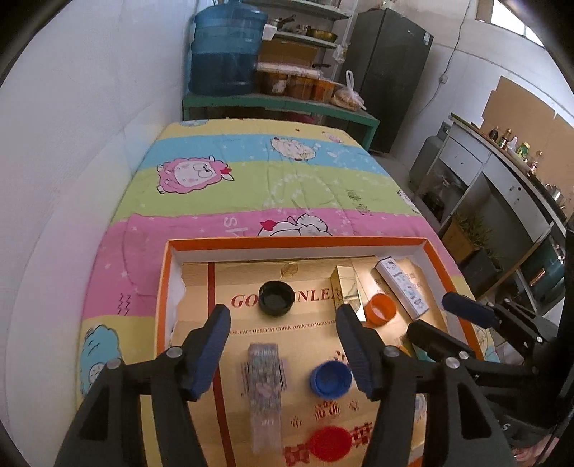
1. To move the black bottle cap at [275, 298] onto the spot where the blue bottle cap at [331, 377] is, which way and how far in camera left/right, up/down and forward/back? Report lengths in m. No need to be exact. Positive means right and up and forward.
(0.04, -0.05, -0.04)
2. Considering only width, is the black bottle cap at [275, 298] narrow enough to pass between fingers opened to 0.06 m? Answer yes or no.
Yes
